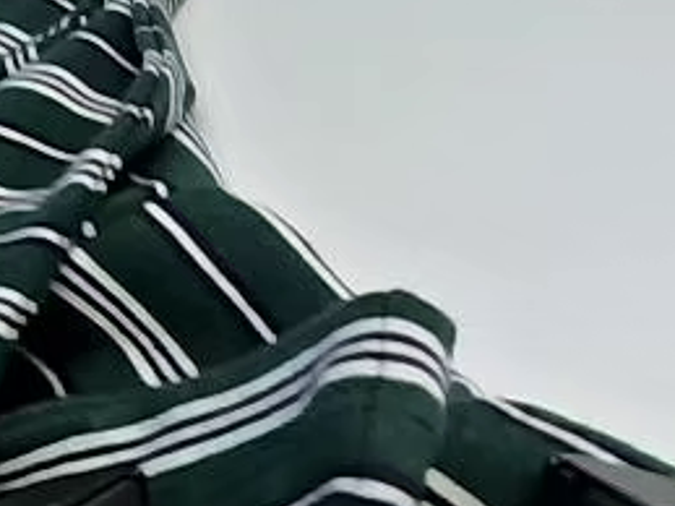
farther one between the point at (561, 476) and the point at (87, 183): The point at (87, 183)
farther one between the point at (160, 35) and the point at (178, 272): The point at (160, 35)
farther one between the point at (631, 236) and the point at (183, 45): The point at (183, 45)
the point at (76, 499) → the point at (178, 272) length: 7 cm
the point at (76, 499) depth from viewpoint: 8 cm
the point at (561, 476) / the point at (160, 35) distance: 16 cm
